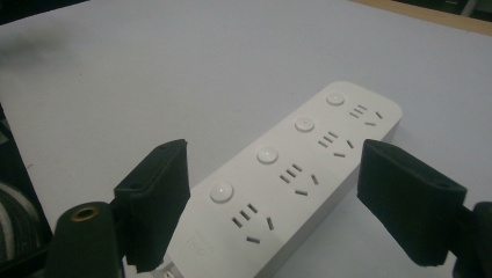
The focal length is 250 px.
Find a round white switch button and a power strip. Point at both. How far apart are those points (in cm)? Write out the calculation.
Round white switch button: at (223, 190), depth ≈ 16.2 cm
Power strip: at (261, 202), depth ≈ 15.7 cm
Offset in the image plane ≈ 2.5 cm
Depth offset = 16.2 - 15.7 = 0.5 cm
Total distance = sqrt(offset in the image plane^2 + depth offset^2) = sqrt(2.5^2 + 0.5^2) = 2.5 cm
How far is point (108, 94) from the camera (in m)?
0.296
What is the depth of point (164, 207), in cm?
7.4
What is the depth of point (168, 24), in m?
0.416
